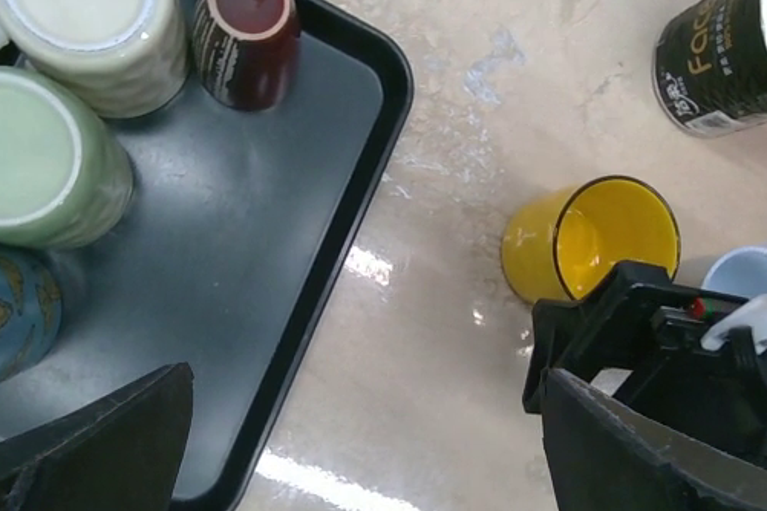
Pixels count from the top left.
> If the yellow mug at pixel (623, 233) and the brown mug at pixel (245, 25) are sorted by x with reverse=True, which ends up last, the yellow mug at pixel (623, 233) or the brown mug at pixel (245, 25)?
The brown mug.
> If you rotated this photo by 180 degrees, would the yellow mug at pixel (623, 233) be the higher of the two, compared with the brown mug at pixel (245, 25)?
Yes.
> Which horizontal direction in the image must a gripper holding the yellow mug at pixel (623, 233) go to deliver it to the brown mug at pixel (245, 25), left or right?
Left.
